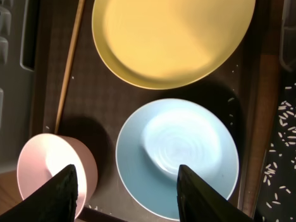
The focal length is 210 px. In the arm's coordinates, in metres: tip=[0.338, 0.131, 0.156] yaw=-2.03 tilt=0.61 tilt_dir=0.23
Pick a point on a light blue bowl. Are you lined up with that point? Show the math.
Light blue bowl: pixel (178, 155)
Spot straight below the gripper: (180, 140)
Gap right in the image ≈ -0.003 m
Gap up in the image ≈ -0.017 m
Image right, in the arm's axes = (cos(yaw), sin(yaw)) = (cos(-2.03), sin(-2.03)) = (-0.443, -0.896)
Image up, in the arm's axes = (-sin(yaw), cos(yaw)) = (0.896, -0.443)
Move = gap right * image right + gap up * image up = -0.003 * (-0.443, -0.896) + (-0.017) * (0.896, -0.443) = (-0.014, 0.010) m
Target = tip + move = (0.338, 0.131) + (-0.014, 0.010) = (0.324, 0.141) m
Length of the move = sqrt((-0.014)^2 + 0.010^2) = 0.017 m
Lined up (within 0.02 m)? 0.017 < 0.02, so yes
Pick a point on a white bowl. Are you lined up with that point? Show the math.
White bowl: pixel (54, 165)
Spot straight below the gripper: (180, 140)
Gap right in the image ≈ -0.190 m
Gap up in the image ≈ -0.048 m
Image right, in the arm's axes = (cos(yaw), sin(yaw)) = (cos(-2.03), sin(-2.03)) = (-0.443, -0.896)
Image up, in the arm's axes = (-sin(yaw), cos(yaw)) = (0.896, -0.443)
Move = gap right * image right + gap up * image up = -0.190 * (-0.443, -0.896) + (-0.048) * (0.896, -0.443) = (0.041, 0.192) m
Target = tip + move = (0.338, 0.131) + (0.041, 0.192) = (0.379, 0.323) m
Length of the move = sqrt(0.041^2 + 0.192^2) = 0.196 m
Lined up (within 0.02 m)? 0.196 >= 0.02, so no
